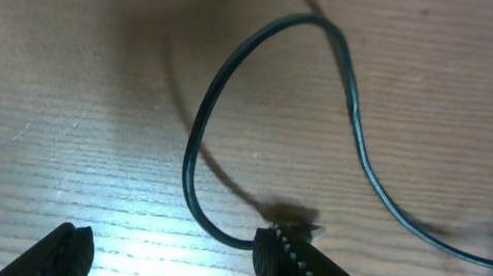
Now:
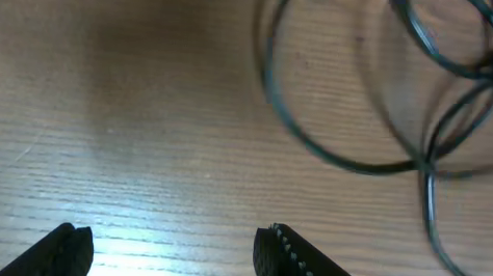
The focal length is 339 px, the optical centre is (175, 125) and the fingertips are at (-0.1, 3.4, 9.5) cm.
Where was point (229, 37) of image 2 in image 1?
[280, 10]
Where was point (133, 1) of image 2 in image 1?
out of view
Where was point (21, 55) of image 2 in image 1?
[69, 29]
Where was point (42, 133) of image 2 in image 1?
[89, 108]
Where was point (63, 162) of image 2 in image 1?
[110, 137]
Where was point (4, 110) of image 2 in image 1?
[53, 84]
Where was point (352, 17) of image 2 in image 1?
out of view
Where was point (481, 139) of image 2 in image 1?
out of view
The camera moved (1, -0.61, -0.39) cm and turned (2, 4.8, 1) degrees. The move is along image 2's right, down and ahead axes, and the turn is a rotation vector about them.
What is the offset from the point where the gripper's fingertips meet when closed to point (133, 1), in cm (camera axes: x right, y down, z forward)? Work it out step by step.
Match in image 1: out of view, so can't triangulate
Depth ≈ 17.6 cm
Right of the camera = (x - centre x) * depth / focal length = (133 - 175) * 17.6 / 339 = -2.2 cm
Down from the camera = (y - centre y) * depth / focal length = (1 - 125) * 17.6 / 339 = -6.4 cm
From the fingertips = (right, down, depth) - fingertips = (-2.2, -6.4, 17.6) - (-0.1, 3.4, 9.5) = (-2.1, -9.8, 8.1) cm
Between the fingers? no
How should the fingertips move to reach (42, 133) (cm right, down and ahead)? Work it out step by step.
Match in image 1: (89, 108)
Lens distortion: small
Without the rotation = (89, 108) rotated by (-2, -4.8, -1) degrees = (58, 121)
Disparity in x = 58 - 42 = 16 px
Pixels from centre = 58 - 175 = -117 px
Depth = (focal length * move right - pixels from centre * move ahead) / disparity = (339 * 1 - (-117) * (-0.39)) / 16 = (339 - 45.63) / 16 = 293.37 / 16 = 18.3 cm
Right of the camera = (x - centre x) * depth / focal length = (42 - 175) * 18.3 / 339 = -7.2 cm
Down from the camera = (y - centre y) * depth / focal length = (133 - 125) * 18.3 / 339 = 0.4 cm
From the fingertips = (right, down, depth) - fingertips = (-7.2, 0.4, 18.3) - (-0.1, 3.4, 9.5) = (-7.1, -3.0, 8.8) cm
Between the fingers? no
